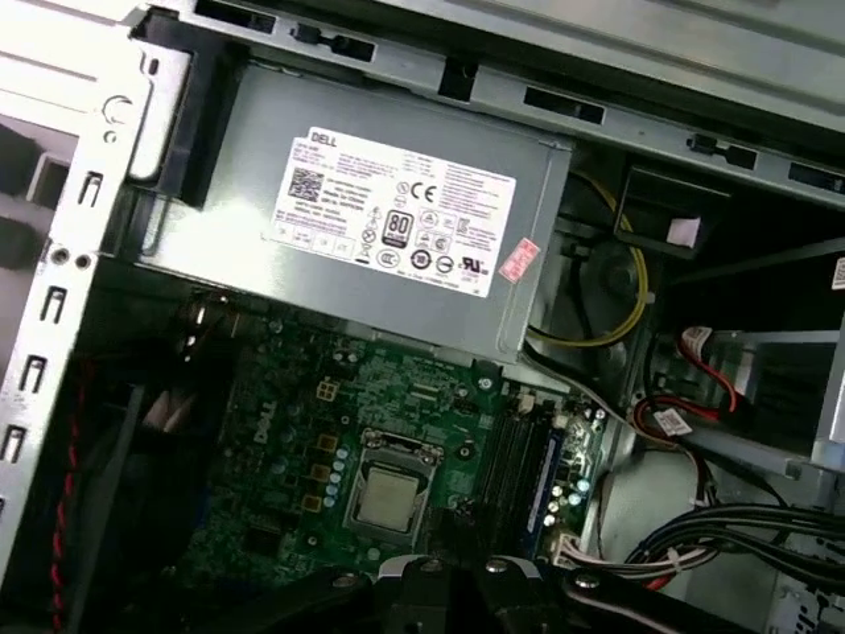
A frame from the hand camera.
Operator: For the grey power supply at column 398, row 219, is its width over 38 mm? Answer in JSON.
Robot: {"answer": true}
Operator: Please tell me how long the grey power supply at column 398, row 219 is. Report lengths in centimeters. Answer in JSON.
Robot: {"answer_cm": 11.2}
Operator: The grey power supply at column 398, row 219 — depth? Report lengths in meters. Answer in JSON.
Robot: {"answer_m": 0.174}
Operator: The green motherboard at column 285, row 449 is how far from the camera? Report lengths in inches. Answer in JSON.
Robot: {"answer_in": 12.1}
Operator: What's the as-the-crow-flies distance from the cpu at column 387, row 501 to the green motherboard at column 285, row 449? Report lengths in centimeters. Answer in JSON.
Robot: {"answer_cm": 6.7}
